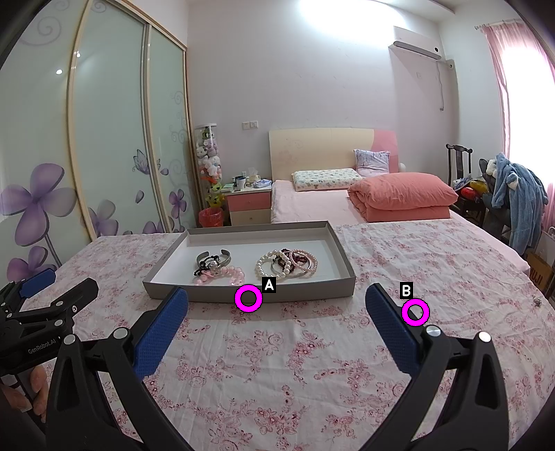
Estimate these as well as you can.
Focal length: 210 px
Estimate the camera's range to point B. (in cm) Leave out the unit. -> 23.1
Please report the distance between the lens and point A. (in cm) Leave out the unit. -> 28.3
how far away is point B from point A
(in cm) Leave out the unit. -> 23.5
